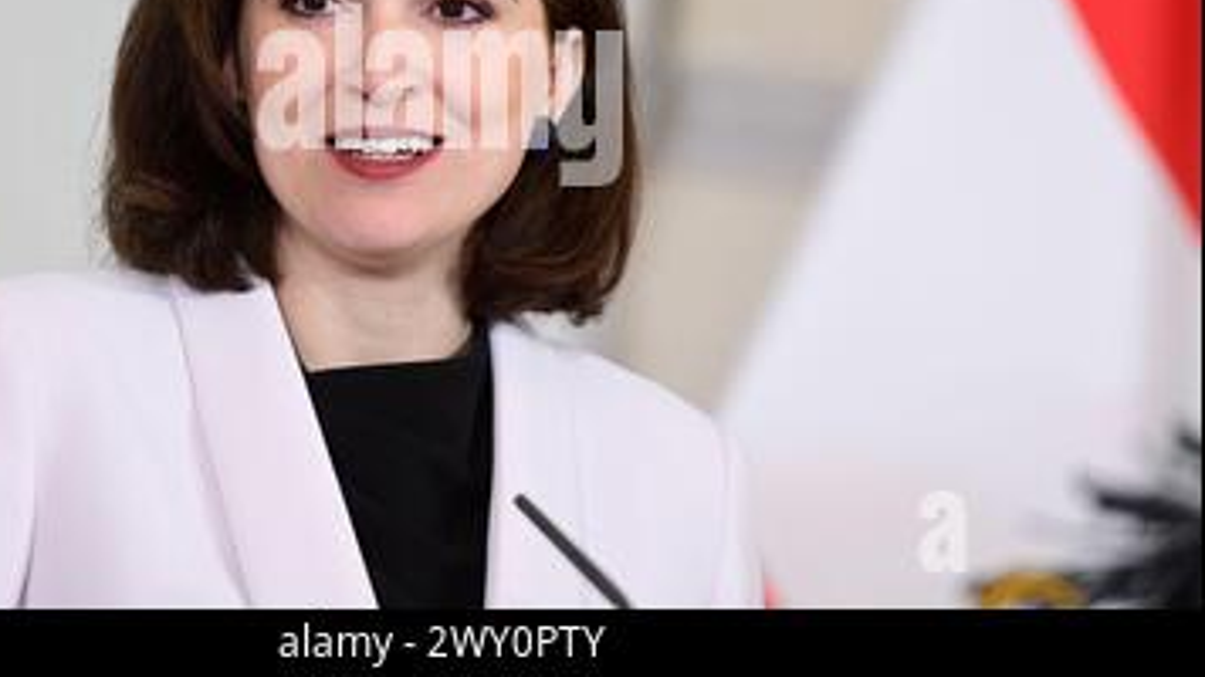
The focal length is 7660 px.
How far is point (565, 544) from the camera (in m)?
2.96
